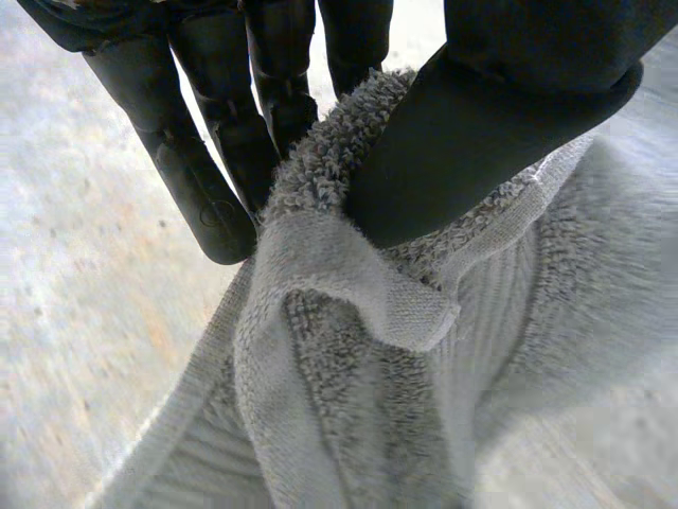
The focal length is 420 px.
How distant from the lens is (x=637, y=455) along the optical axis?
508 millimetres

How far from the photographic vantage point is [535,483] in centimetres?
49.0

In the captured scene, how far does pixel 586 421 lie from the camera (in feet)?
1.709

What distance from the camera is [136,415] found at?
1.631 feet

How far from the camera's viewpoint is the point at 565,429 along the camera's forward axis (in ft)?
1.691

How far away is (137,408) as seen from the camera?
1.640 ft

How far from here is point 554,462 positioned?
0.500 meters
